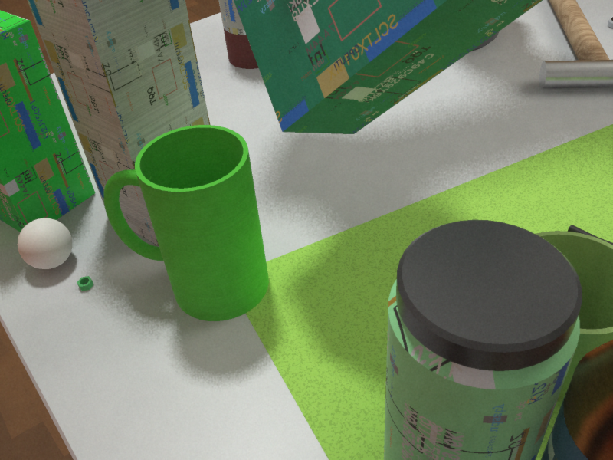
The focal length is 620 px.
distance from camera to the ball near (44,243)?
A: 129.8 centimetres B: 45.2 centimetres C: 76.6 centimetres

B: 45.2 centimetres

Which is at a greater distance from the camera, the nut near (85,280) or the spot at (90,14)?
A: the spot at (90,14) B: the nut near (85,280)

B: the nut near (85,280)

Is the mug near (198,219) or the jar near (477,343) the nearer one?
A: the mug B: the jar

B: the jar

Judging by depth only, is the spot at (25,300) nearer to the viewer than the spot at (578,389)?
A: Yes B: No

B: No

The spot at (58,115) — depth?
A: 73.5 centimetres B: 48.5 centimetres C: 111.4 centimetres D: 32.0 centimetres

B: 48.5 centimetres

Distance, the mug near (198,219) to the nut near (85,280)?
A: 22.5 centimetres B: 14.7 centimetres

B: 14.7 centimetres

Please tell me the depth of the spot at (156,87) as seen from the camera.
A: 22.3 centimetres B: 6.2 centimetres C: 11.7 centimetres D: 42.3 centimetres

D: 42.3 centimetres

